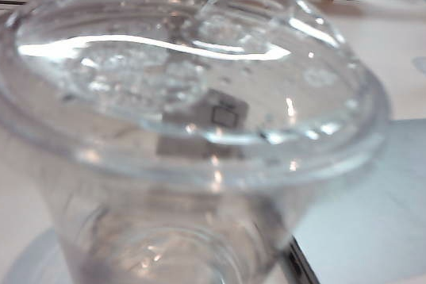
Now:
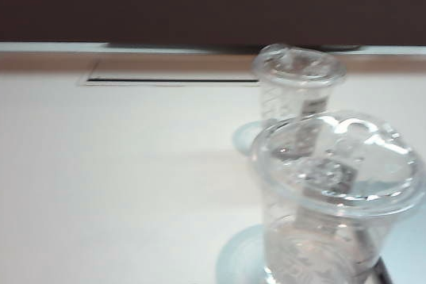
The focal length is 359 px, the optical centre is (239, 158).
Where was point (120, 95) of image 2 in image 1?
out of view
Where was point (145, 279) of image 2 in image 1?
out of view
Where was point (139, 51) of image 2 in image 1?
out of view
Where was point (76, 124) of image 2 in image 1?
out of view
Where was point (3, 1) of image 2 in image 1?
out of view
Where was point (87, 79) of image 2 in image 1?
out of view
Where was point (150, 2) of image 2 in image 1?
out of view
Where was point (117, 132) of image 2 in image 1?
out of view
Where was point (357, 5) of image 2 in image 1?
out of view
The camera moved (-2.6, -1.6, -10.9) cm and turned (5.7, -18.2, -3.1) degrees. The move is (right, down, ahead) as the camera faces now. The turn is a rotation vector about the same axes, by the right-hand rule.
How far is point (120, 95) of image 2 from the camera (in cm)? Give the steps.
Match in image 1: out of view, so can't triangulate
Estimated depth ≈ 53.9 cm
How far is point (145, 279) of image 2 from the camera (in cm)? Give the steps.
Match in image 1: out of view, so can't triangulate
Estimated depth ≈ 27.7 cm
